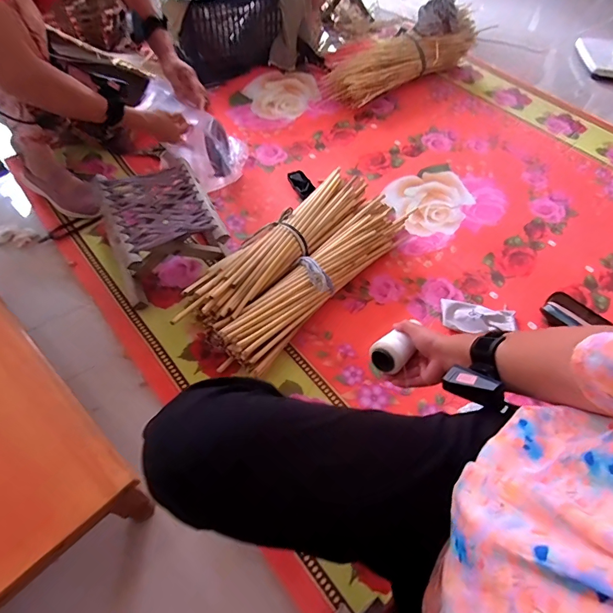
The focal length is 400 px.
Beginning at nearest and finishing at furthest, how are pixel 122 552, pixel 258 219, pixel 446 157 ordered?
pixel 122 552, pixel 258 219, pixel 446 157

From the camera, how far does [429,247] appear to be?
3.512 feet

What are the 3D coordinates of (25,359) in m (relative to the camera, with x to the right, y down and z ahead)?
(-0.421, 0.079, 0.599)

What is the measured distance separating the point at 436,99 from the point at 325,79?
0.423 meters

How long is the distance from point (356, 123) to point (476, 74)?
1.985 feet

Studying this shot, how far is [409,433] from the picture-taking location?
40.5cm

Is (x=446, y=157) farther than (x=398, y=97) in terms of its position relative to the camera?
No

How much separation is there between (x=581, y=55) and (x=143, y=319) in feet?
6.601

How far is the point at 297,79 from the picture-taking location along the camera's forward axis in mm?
1476

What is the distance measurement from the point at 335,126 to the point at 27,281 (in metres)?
1.026

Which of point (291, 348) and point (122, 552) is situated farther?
point (291, 348)

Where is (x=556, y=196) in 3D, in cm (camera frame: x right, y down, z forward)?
(75.8, -33.3, 121.2)

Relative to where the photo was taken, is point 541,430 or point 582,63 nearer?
point 541,430

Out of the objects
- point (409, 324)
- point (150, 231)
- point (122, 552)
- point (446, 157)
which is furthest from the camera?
point (446, 157)

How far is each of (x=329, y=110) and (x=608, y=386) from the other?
138.0cm

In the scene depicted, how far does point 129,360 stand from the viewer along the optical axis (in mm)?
849

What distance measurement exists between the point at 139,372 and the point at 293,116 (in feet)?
3.230

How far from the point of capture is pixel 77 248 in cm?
101.6

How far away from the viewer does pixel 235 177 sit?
1.151 m

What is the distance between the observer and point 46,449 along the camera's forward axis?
52.1 centimetres

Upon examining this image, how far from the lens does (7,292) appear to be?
0.992 meters

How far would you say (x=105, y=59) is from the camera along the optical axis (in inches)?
43.37

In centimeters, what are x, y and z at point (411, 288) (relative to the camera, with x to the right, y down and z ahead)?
(26.0, -4.3, 99.1)
